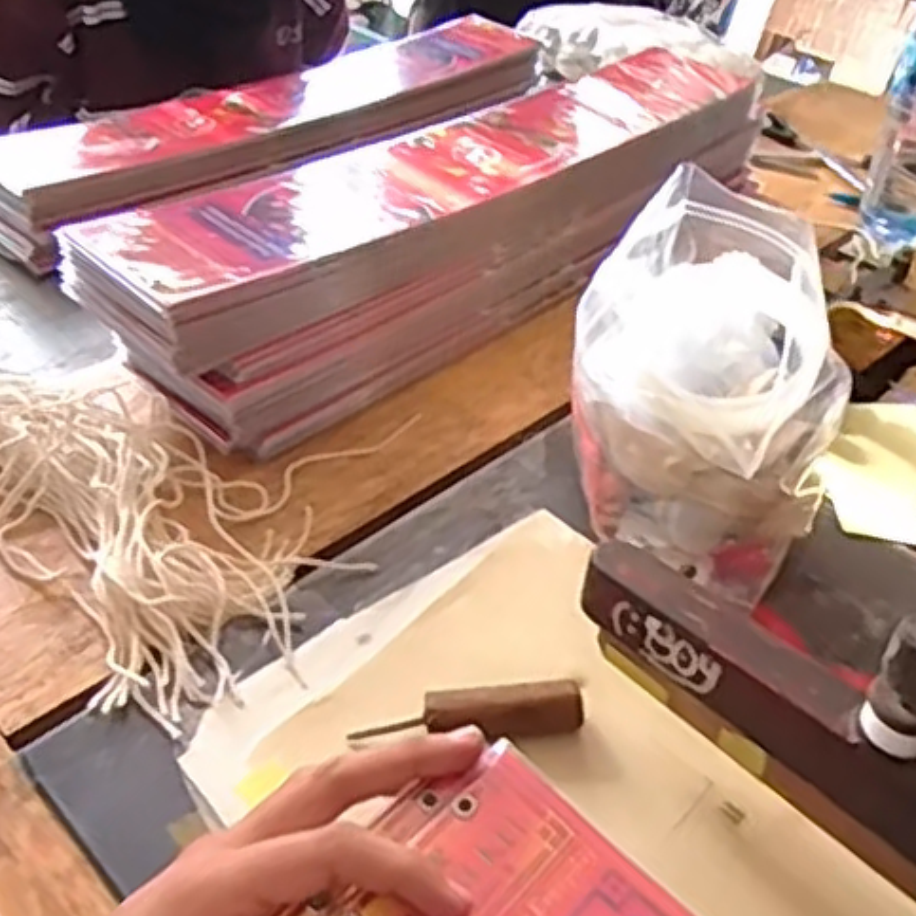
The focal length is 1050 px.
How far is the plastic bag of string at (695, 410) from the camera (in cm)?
52.9
